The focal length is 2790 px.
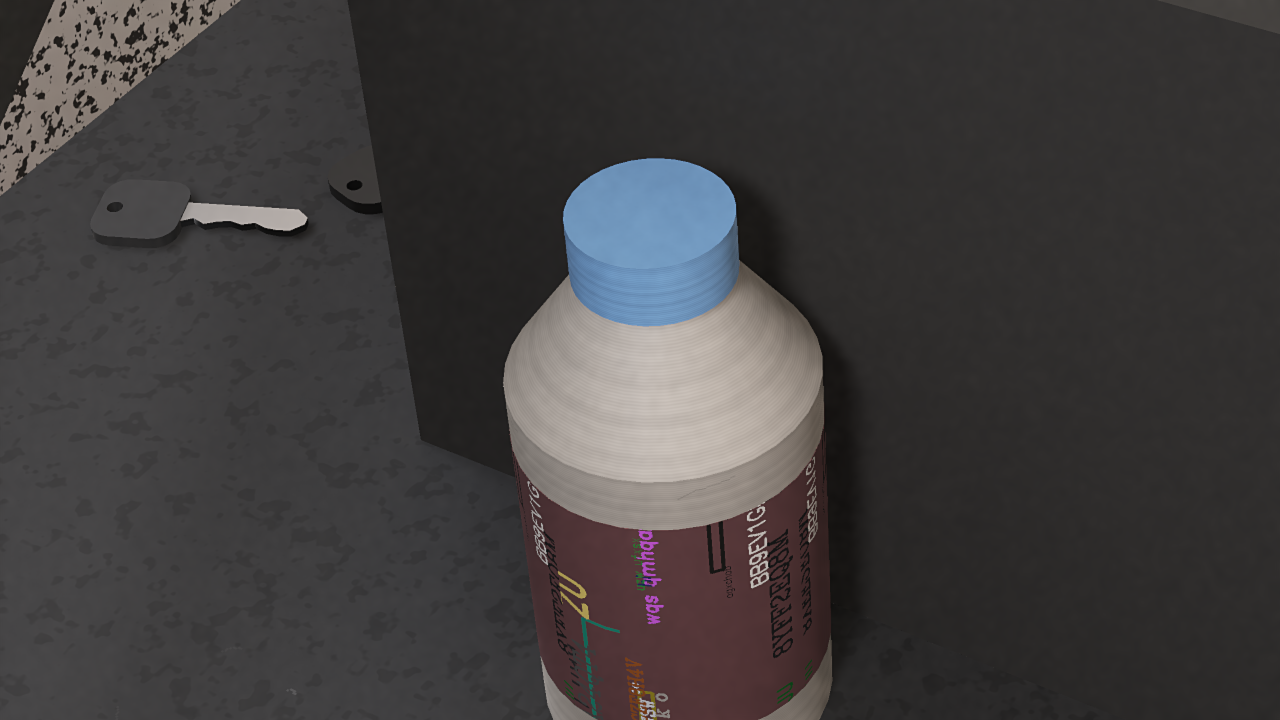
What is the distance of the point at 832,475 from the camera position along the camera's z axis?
0.55 metres

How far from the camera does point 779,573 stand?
51.2 cm

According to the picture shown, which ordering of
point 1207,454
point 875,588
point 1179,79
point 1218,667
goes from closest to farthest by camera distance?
point 1179,79, point 1207,454, point 1218,667, point 875,588

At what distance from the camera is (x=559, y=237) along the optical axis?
54.9cm

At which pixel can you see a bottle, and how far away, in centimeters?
(671, 465), 48.5 centimeters

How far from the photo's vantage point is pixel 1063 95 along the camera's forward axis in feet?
1.50

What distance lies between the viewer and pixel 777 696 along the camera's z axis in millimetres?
533

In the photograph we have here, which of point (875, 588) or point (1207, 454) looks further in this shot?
point (875, 588)

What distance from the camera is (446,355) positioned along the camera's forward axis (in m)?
0.59

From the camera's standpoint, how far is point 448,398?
60.3 cm

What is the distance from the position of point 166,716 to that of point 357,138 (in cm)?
18.9

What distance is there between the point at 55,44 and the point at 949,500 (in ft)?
2.55

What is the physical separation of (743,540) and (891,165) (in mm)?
72

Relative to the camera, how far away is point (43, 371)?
2.114ft

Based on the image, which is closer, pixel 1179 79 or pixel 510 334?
pixel 1179 79

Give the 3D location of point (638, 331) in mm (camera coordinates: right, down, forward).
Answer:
(0, -5, 482)

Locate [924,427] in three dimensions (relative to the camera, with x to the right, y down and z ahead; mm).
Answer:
(54, 13, 526)

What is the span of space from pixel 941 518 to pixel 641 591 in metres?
0.07
